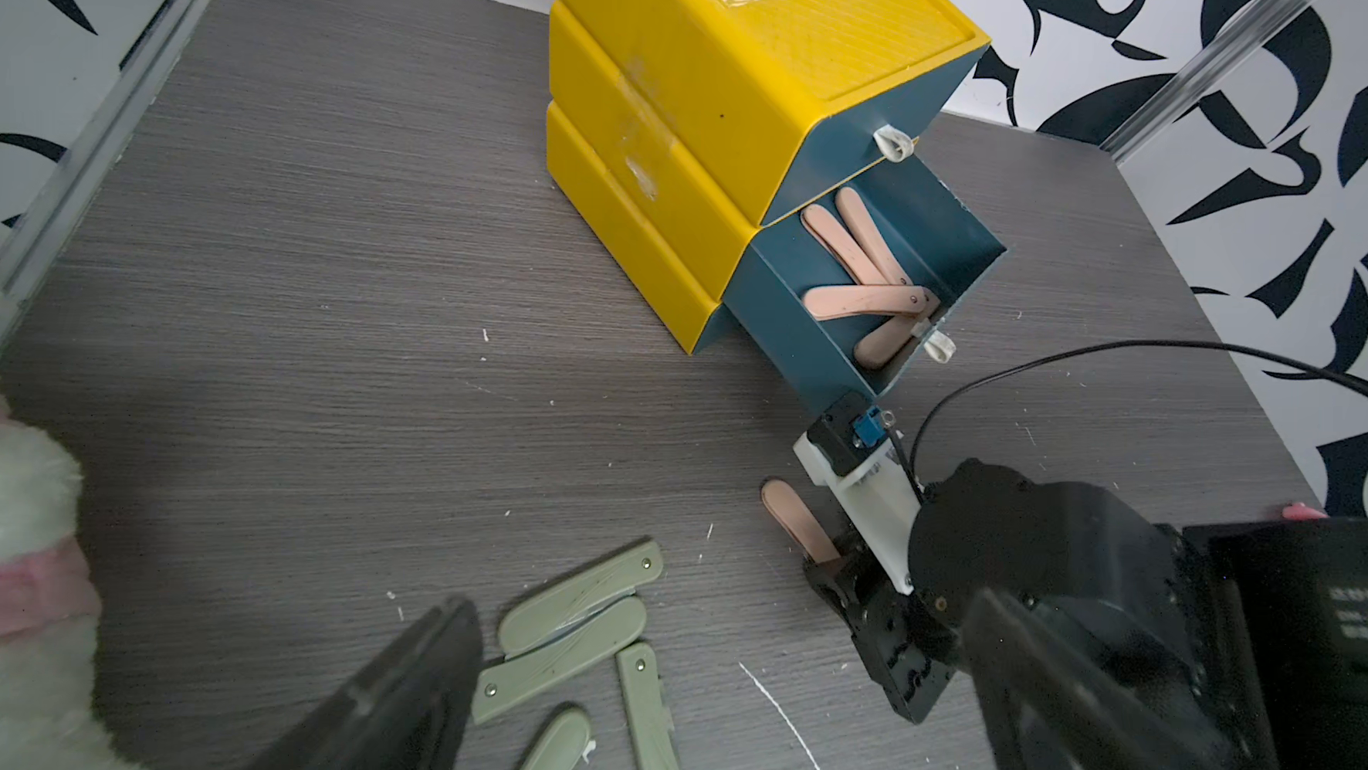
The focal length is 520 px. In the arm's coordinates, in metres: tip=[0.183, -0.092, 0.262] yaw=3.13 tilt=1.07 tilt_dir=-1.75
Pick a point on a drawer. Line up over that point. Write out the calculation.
Drawer: pixel (945, 249)
Going straight down, the gripper lands at: (587, 670)
Error right in the picture ≈ 0.229 m
Error up in the picture ≈ 0.260 m
Picture right, in the arm's axes = (cos(yaw), sin(yaw)) = (cos(3.13), sin(3.13)) = (-1.000, 0.012)
Picture up, in the arm's axes = (-sin(yaw), cos(yaw)) = (-0.012, -1.000)
Move = error right × picture right + error up × picture up = 0.229 × (-1.000, 0.012) + 0.260 × (-0.012, -1.000) = (-0.232, -0.257) m
Goal = tip + move = (0.183, -0.092) + (-0.232, -0.257) = (-0.049, -0.349) m
Length of the move = √((-0.232)² + (-0.257)²) = 0.346 m
Lined up before the move (within 0.02 m)? 0.346 ≥ 0.02, so no
